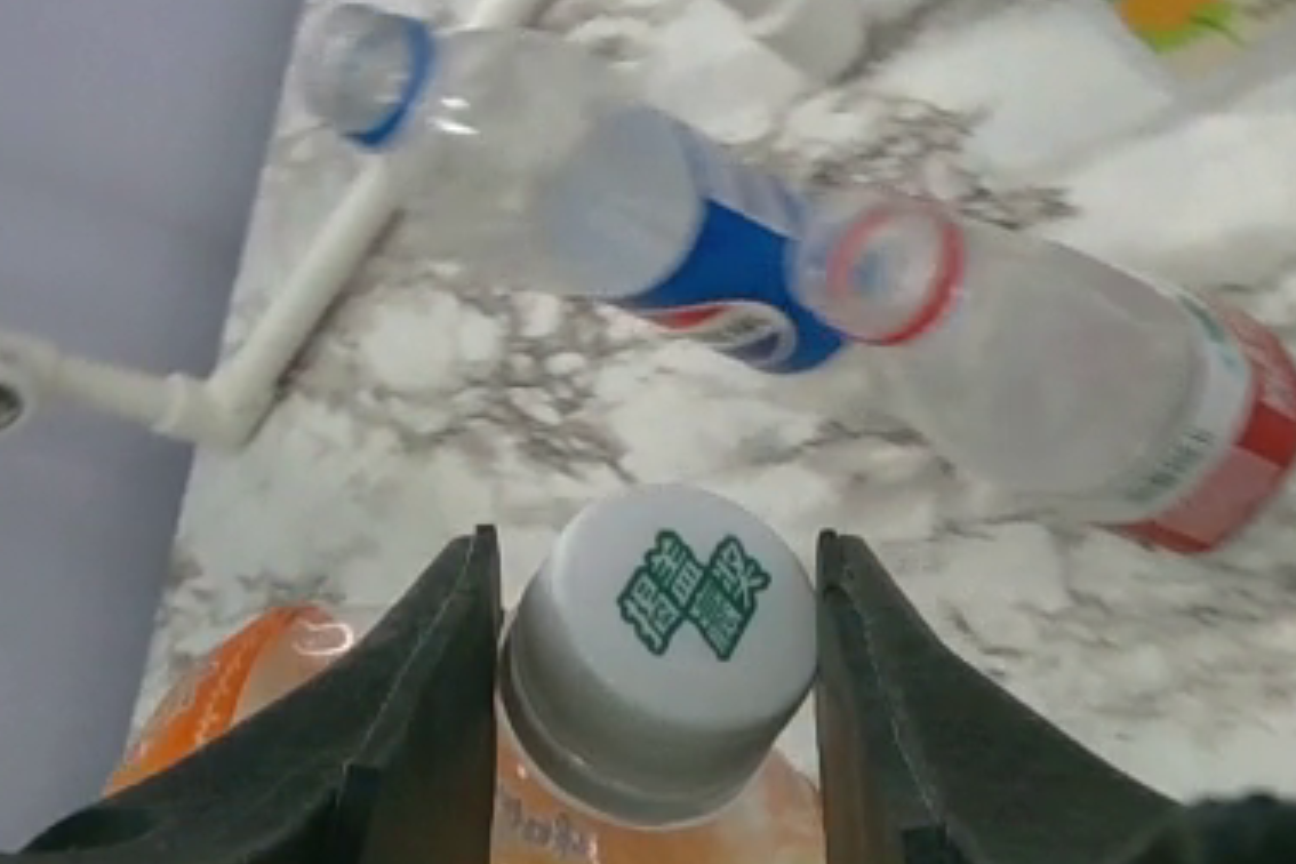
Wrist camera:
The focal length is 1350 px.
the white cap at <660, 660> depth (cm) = 12.7
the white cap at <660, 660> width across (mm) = 28
